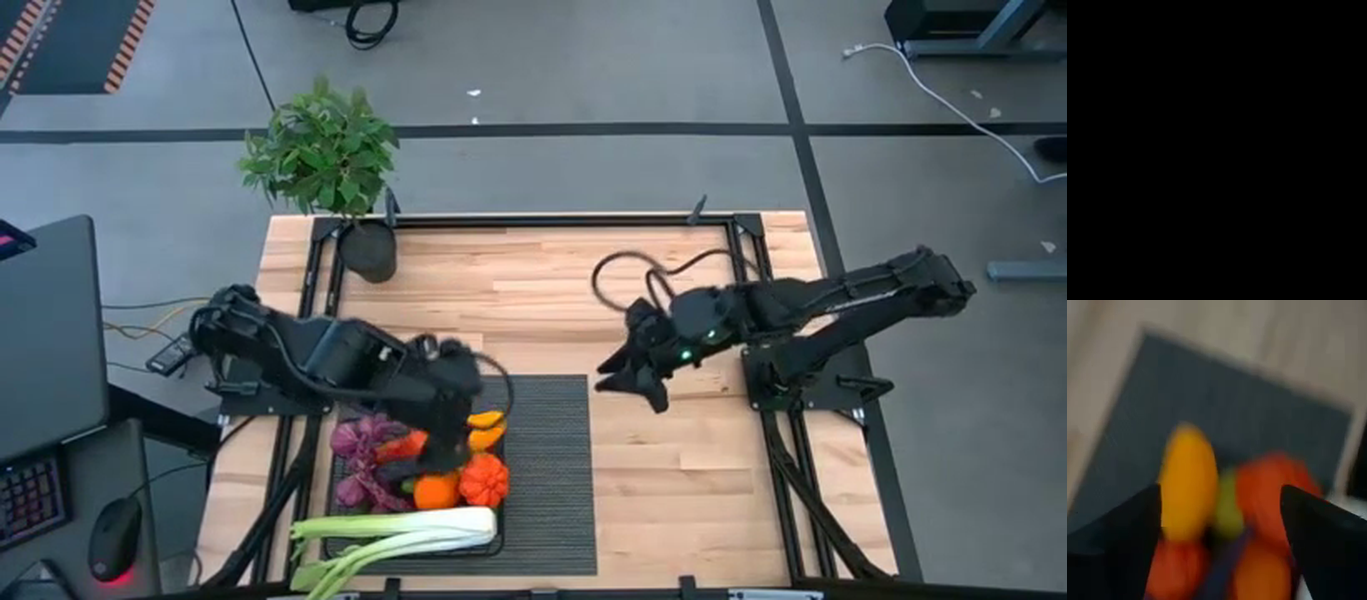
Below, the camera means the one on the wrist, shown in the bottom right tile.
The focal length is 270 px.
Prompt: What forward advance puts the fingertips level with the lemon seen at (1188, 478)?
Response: Approximately 0.113 m.

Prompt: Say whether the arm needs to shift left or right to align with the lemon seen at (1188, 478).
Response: Left.

